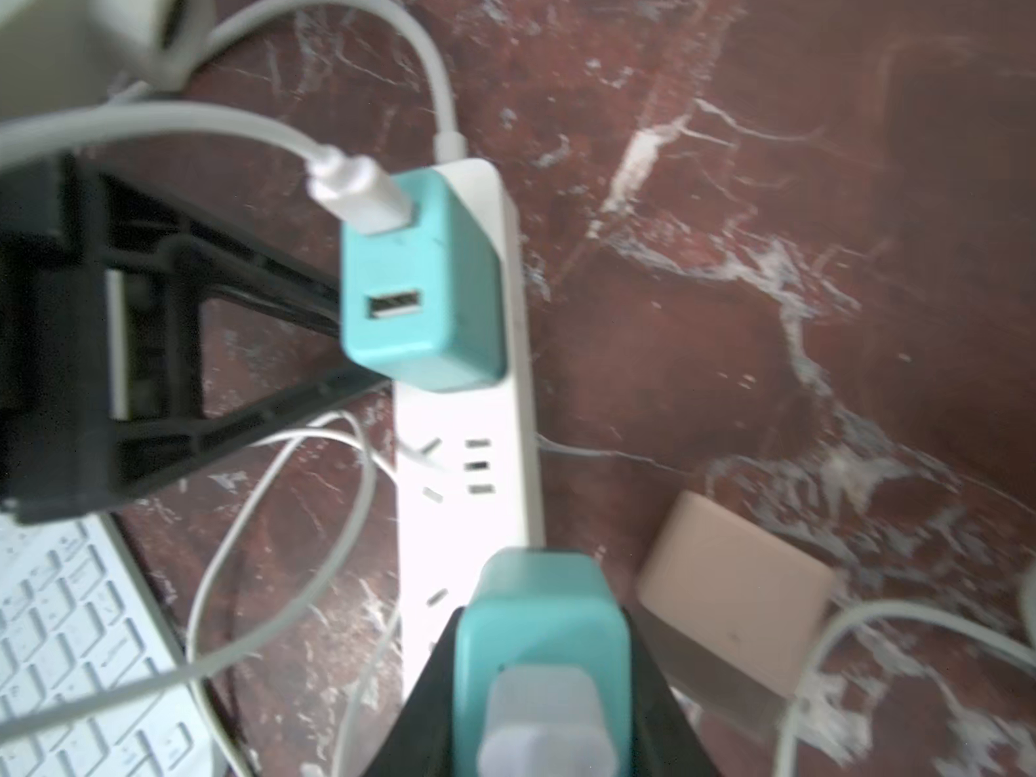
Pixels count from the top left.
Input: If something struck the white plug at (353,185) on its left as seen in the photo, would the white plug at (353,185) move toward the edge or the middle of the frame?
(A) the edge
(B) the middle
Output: B
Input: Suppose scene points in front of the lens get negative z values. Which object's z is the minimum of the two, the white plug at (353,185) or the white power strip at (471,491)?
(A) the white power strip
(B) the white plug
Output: A
